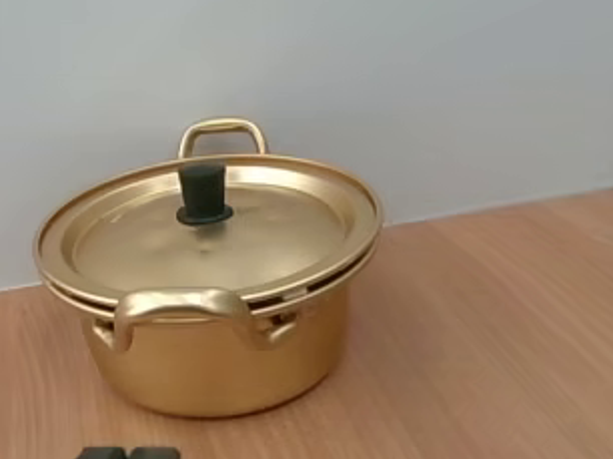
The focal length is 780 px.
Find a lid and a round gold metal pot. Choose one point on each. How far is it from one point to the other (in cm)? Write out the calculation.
Lid: at (261, 225), depth ≈ 37.6 cm
Round gold metal pot: at (215, 315), depth ≈ 31.7 cm
Offset across the image ≈ 4.7 cm
Depth offset = 37.6 - 31.7 = 5.9 cm
Distance = sqrt(offset across the image^2 + depth offset^2) = sqrt(4.7^2 + 5.9^2) = 7.5 cm
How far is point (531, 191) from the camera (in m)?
0.543
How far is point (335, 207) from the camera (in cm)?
39.3
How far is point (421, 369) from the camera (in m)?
0.388
